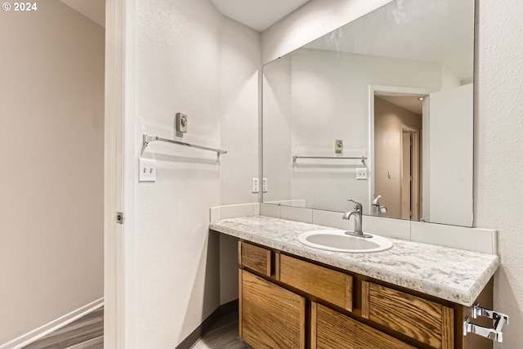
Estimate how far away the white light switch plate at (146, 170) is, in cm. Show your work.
Edges: (147, 158), (147, 182)
True size ≈ 12.2 cm
Size in pixels = 182 - 158 = 24 px
Focal length ≈ 270 px
Distance from the camera = focal length × true size / size in pixels = 270 × 12.2 / 24 = 137.2 cm
